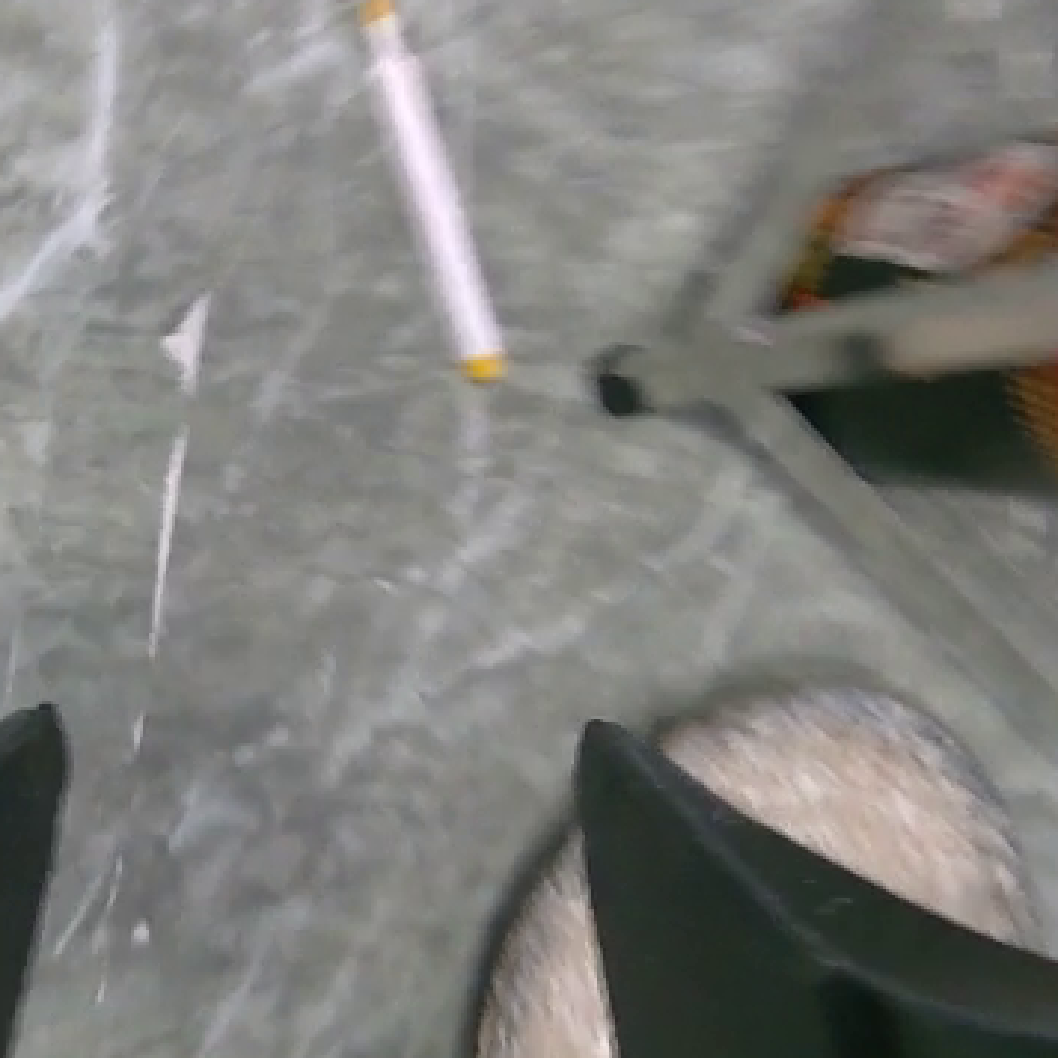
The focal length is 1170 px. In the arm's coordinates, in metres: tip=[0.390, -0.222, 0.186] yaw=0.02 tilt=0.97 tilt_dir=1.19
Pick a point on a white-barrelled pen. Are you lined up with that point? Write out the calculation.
White-barrelled pen: pixel (414, 138)
Where the gripper would land, going straight down: (19, 658)
Error right in the image ≈ 0.109 m
Error up in the image ≈ 0.149 m
Image right, in the arm's axes = (cos(yaw), sin(yaw)) = (cos(0.02), sin(0.02)) = (1.000, 0.020)
Image up, in the arm's axes = (-sin(yaw), cos(yaw)) = (-0.020, 1.000)
Move = error right * image right + error up * image up = 0.109 * (1.000, 0.020) + 0.149 * (-0.020, 1.000) = (0.106, 0.151) m
Goal = tip + move = (0.390, -0.222) + (0.106, 0.151) = (0.496, -0.071) m
Distance to move = sqrt(0.106^2 + 0.151^2) = 0.184 m
Lined up (within 0.02 m)? 0.184 >= 0.02, so no
